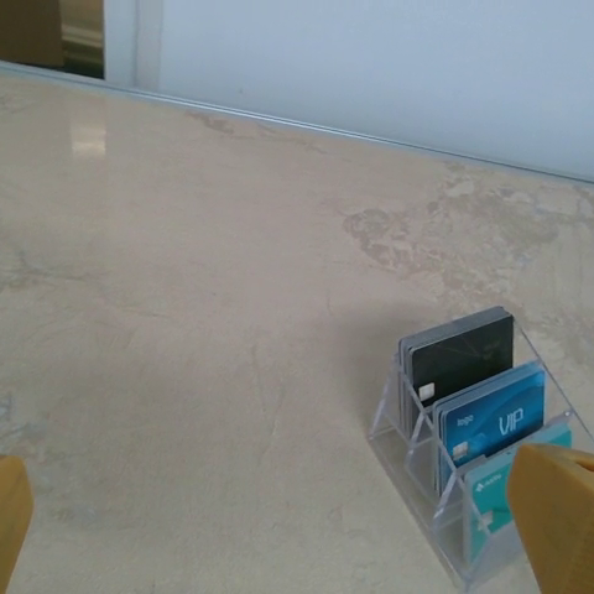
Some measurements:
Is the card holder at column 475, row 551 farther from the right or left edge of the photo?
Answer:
left
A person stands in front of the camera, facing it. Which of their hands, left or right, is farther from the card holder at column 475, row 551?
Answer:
right
